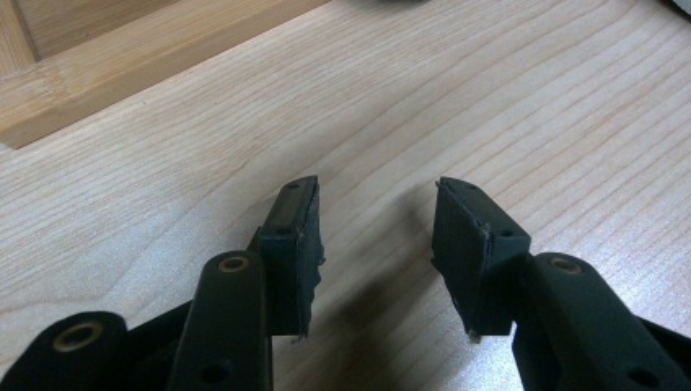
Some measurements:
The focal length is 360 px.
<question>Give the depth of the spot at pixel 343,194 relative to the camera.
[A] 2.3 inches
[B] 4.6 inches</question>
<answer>B</answer>
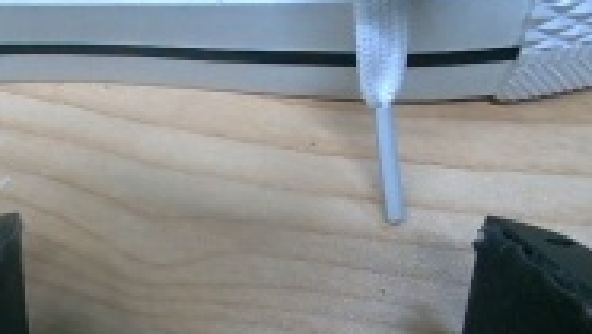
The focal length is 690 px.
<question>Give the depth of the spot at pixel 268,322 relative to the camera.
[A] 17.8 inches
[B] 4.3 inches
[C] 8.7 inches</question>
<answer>B</answer>
